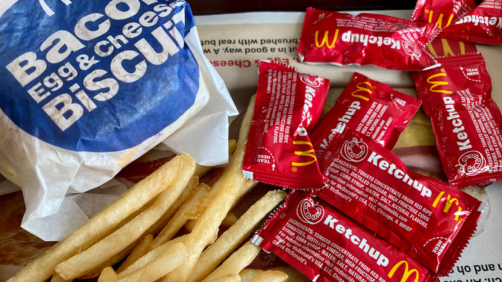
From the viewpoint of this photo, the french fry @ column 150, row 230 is 265 mm away.
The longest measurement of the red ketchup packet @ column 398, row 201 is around 74 mm.
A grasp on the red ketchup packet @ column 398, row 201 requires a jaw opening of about 31 mm.
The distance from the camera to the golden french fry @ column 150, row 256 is 241 mm.
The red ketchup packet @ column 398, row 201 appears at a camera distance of 275 mm.
